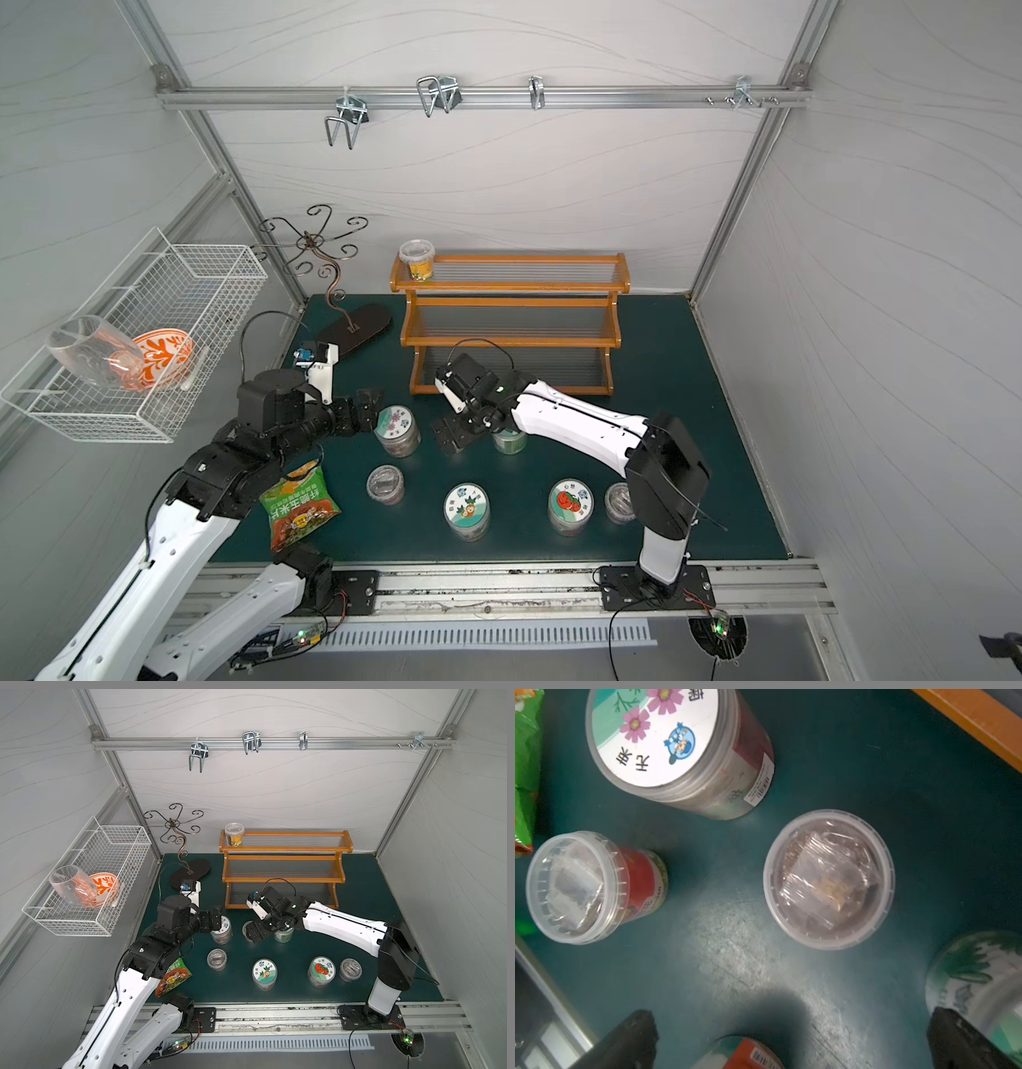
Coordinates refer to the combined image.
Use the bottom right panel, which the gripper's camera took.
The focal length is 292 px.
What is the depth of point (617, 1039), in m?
0.082
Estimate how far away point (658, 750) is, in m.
0.152
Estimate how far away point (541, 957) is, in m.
0.279
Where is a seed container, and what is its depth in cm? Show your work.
Location: (828, 878)
Opposite edges: (763, 879), (894, 879)
Span in the image = 894 − 763 = 131 px
Physical span ≈ 6.9 cm
Depth = focal length × physical span / span in the image = 292 × 6.9 / 131 = 15.4 cm
